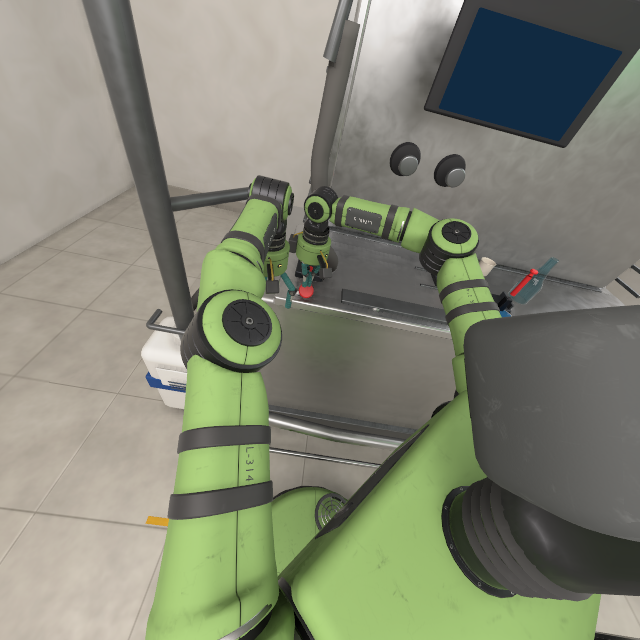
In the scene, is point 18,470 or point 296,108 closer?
point 18,470

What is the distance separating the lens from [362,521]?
20.5 cm

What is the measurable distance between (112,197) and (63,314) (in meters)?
1.620

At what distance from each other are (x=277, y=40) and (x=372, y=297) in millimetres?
2438

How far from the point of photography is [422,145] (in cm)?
88.9

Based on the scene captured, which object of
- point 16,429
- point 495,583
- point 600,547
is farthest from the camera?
point 16,429

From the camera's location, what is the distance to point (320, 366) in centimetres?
101.8

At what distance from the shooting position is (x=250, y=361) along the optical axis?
249 millimetres

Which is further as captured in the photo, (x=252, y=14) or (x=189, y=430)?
(x=252, y=14)

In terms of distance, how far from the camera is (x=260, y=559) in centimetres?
19.1

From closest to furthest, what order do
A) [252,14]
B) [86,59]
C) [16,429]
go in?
[16,429]
[252,14]
[86,59]

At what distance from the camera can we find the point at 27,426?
1.177 metres

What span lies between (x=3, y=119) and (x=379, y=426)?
2.899 metres

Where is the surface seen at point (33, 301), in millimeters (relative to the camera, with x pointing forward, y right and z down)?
(1626, -1775, -115)

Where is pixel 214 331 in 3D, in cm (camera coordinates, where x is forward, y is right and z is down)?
(23.8, -9.6, 1.0)

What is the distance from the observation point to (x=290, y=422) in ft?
3.190

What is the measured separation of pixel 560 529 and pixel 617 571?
0.022 m

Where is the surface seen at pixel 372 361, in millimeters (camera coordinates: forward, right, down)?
(969, 194, 153)

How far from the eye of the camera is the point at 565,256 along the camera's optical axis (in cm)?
112.6

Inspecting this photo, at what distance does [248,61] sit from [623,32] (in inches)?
98.55

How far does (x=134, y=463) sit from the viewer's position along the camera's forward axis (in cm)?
116.0

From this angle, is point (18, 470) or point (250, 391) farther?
point (18, 470)

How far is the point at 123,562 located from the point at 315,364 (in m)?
0.994
